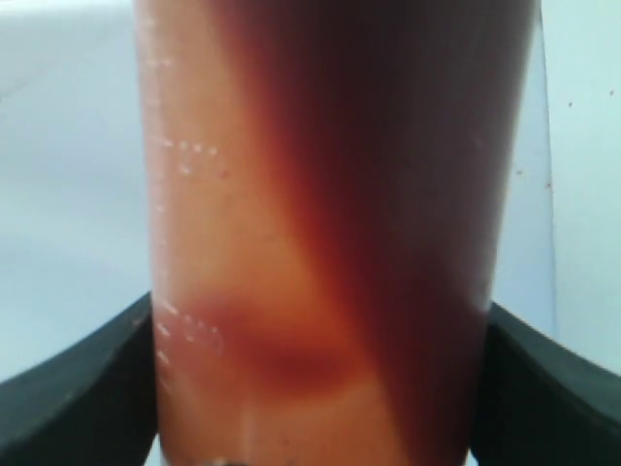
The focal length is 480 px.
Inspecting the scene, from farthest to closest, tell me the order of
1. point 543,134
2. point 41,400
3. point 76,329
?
point 543,134, point 76,329, point 41,400

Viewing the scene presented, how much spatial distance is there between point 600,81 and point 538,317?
8.23 inches

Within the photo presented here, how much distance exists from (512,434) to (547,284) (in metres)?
0.398

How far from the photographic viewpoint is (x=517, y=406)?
8.6cm

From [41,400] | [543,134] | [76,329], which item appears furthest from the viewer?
[543,134]

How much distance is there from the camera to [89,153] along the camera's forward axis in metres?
0.378

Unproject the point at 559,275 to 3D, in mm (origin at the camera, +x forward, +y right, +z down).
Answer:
(438, 228, 58)

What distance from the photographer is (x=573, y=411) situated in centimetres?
7.2

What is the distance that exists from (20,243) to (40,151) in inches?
2.80

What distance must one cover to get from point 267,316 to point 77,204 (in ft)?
1.133

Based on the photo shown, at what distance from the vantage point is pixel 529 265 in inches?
17.36

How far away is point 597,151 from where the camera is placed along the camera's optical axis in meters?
0.395

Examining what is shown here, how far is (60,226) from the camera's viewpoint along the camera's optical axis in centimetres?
36.9

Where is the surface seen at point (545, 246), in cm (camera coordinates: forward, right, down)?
(44.6, 22.0, 3.2)

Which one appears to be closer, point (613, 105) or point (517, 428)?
point (517, 428)

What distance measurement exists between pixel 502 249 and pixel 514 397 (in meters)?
0.382

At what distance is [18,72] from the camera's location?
1.228 feet

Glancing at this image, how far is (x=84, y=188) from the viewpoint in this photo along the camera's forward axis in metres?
0.375

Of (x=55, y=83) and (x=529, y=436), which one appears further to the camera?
(x=55, y=83)

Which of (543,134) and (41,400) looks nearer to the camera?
(41,400)

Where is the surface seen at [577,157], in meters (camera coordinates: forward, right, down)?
(0.417, 0.233, -0.046)

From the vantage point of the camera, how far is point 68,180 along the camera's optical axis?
374 mm
